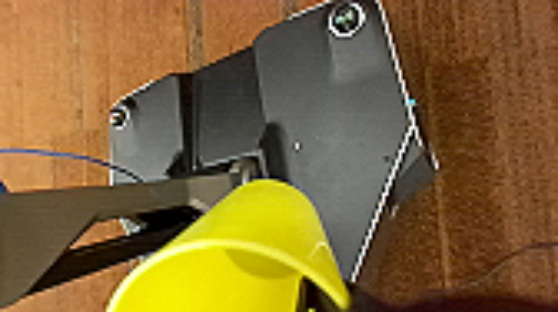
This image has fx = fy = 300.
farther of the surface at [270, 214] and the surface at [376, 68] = surface at [376, 68]
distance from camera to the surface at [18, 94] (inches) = 55
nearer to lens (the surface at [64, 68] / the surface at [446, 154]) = surface at [446, 154]
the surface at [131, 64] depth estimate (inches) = 43
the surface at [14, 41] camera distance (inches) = 56
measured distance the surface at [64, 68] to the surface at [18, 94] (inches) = 15
